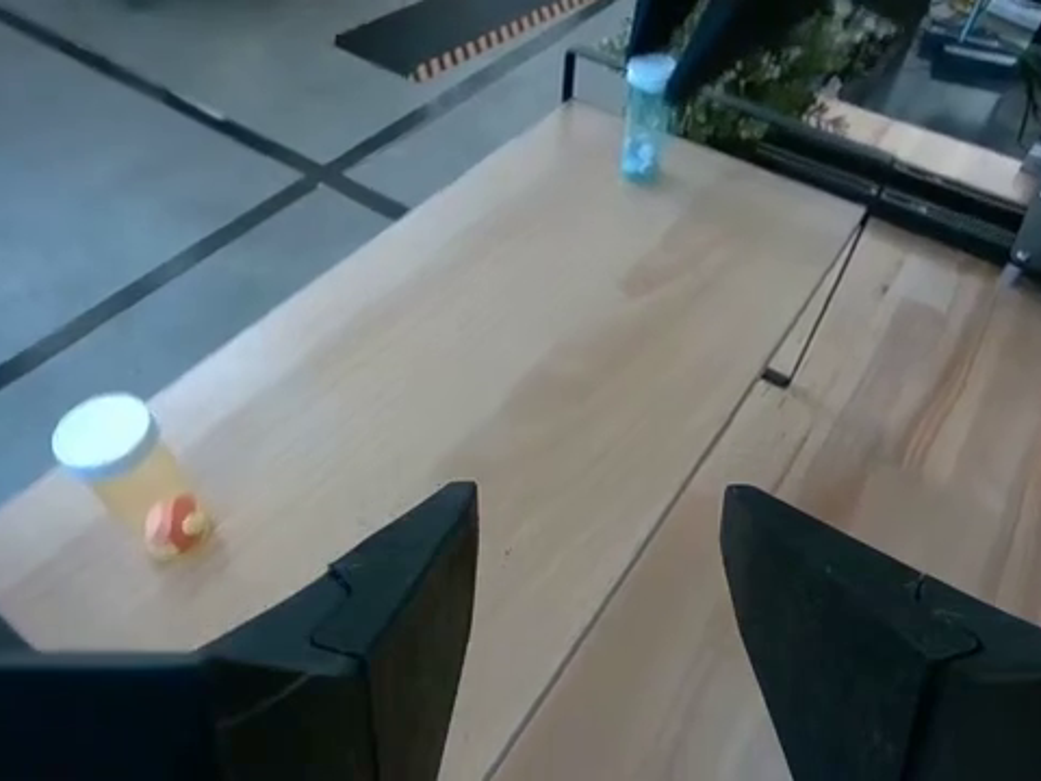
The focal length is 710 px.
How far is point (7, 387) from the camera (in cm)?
150.5
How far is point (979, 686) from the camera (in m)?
0.055
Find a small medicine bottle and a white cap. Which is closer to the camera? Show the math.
Small medicine bottle: pixel (647, 100), depth ≈ 35.5 cm
White cap: pixel (107, 430), depth ≈ 20.5 cm
Depths: 20.5 < 35.5
Closer to the camera: white cap
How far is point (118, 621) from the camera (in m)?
0.225
